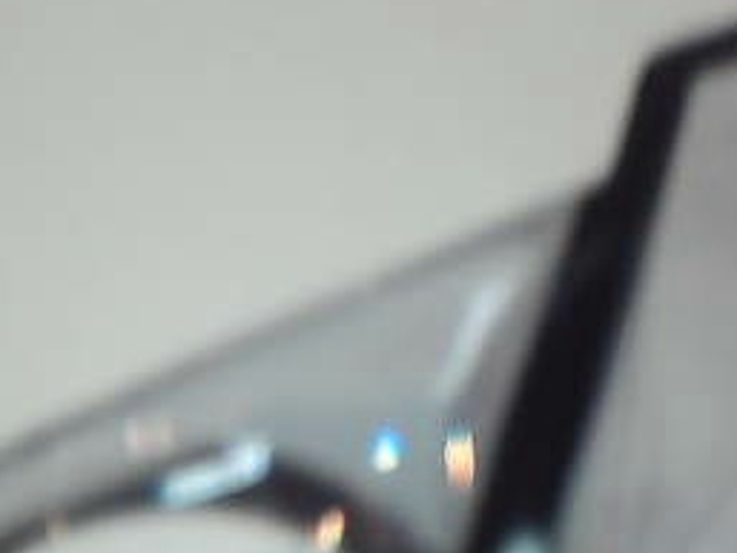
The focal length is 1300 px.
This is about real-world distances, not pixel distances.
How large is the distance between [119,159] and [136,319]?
1.27 inches

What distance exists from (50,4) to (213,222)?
59 mm

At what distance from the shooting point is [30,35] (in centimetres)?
21.7

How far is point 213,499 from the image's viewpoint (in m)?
0.162

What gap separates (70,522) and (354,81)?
9.0 centimetres

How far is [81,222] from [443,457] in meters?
0.065

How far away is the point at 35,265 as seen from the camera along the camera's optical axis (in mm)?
185

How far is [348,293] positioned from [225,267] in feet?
0.060

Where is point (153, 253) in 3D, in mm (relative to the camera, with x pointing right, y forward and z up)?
(-31, 188, 3)

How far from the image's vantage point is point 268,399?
0.173 m

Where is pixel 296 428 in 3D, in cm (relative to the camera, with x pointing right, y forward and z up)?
(-0.9, 17.0, -2.0)

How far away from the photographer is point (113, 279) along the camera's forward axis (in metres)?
0.184

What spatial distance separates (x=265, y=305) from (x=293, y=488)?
0.098 feet

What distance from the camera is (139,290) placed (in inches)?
7.20

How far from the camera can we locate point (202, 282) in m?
0.185

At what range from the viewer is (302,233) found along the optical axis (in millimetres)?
192

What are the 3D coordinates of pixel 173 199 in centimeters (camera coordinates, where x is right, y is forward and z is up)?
(-2.9, 19.5, 1.2)

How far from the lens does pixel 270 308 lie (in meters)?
0.182
